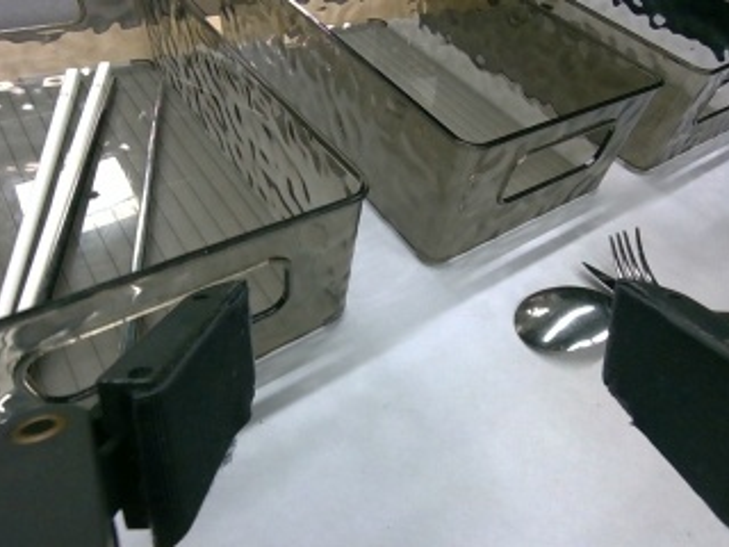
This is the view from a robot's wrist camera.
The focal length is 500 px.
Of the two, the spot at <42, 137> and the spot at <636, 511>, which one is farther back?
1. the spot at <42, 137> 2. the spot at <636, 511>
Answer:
1.
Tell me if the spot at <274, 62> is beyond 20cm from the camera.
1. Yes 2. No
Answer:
1.
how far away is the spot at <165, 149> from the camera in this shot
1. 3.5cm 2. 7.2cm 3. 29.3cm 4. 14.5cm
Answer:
3.
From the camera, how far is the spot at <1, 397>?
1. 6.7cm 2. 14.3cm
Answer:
2.
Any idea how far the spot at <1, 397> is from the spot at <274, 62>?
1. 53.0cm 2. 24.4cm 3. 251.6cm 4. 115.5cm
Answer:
2.
